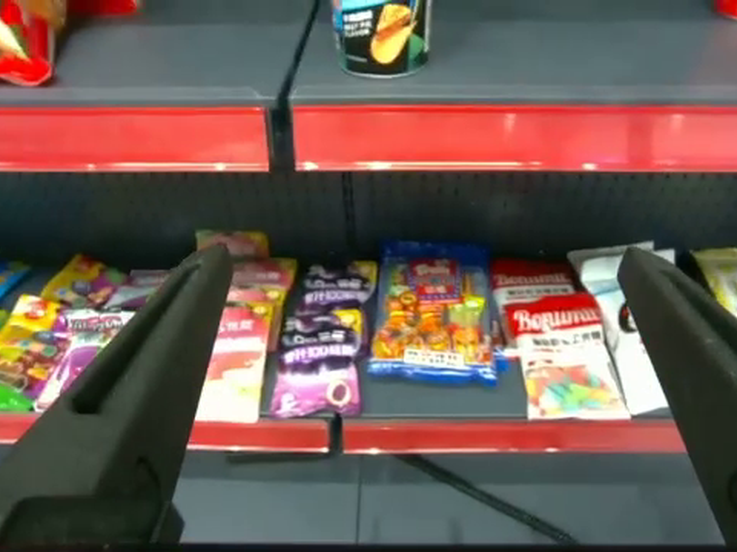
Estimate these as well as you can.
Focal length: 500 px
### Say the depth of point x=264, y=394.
roughly 62.6 centimeters

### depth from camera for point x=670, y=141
roughly 30.8 centimeters

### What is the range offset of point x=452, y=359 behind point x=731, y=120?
roughly 31.8 centimeters

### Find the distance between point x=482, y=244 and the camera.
roughly 77.1 centimeters

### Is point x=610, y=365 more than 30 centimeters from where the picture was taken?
yes

